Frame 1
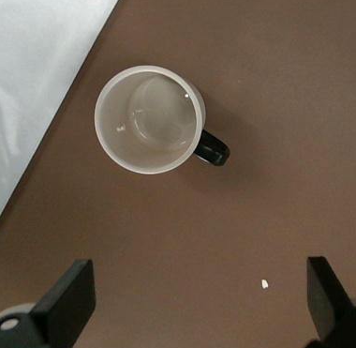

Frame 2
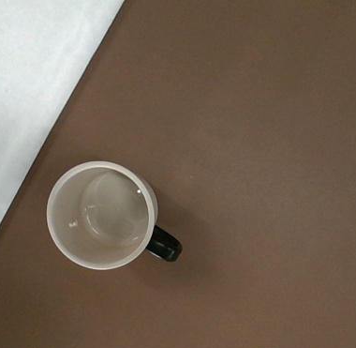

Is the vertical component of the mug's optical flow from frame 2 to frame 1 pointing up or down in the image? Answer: Up
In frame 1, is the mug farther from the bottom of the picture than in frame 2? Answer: Yes
